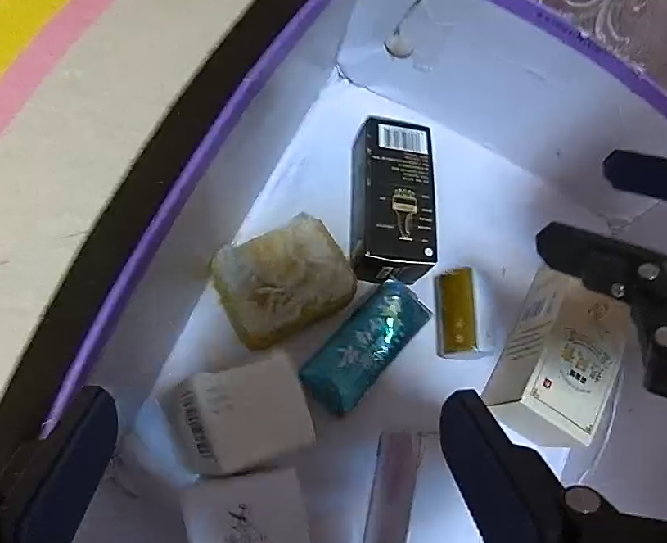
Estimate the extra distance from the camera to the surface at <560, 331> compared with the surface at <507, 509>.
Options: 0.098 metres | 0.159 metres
0.159 metres
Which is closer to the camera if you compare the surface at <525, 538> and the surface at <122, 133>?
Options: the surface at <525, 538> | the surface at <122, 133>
the surface at <525, 538>
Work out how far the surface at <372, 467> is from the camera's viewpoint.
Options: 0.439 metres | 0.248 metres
0.248 metres
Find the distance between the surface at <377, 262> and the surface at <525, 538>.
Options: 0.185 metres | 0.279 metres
0.185 metres
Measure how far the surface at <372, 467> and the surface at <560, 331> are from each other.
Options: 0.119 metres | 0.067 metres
0.119 metres
